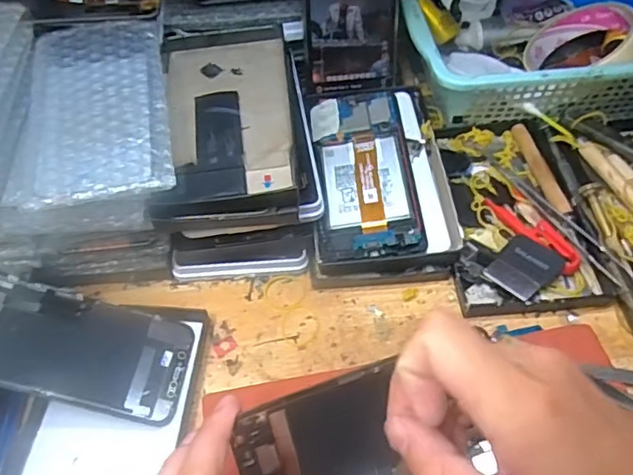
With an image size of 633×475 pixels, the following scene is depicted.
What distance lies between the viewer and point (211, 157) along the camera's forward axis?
381 mm

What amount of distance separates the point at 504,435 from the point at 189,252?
259 mm

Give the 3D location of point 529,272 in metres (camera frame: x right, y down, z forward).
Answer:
(0.144, 0.024, 0.394)

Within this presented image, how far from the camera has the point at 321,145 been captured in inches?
17.66

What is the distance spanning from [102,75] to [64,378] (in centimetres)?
20.0

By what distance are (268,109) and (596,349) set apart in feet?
0.884

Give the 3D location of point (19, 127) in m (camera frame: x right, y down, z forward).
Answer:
(-0.196, -0.072, 0.364)

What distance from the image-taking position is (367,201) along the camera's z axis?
41.3 cm

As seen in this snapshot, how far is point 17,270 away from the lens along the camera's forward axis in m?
0.379

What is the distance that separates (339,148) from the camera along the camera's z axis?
0.442 meters

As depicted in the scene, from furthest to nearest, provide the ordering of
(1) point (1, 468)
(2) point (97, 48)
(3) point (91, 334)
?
(2) point (97, 48), (3) point (91, 334), (1) point (1, 468)

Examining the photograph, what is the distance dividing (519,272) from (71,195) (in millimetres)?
294

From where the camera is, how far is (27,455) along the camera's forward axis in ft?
1.081

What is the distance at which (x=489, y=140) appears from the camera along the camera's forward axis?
0.476 meters

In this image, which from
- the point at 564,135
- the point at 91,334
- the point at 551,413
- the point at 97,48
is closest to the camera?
the point at 551,413

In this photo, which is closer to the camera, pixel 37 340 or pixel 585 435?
pixel 585 435

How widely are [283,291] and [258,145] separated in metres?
0.104

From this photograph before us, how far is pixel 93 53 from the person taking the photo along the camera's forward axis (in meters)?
0.392

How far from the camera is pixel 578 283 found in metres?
0.401

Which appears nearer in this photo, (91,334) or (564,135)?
(91,334)

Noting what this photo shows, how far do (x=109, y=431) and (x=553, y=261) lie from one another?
310mm

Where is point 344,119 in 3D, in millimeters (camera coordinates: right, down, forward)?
(23, -96, 460)
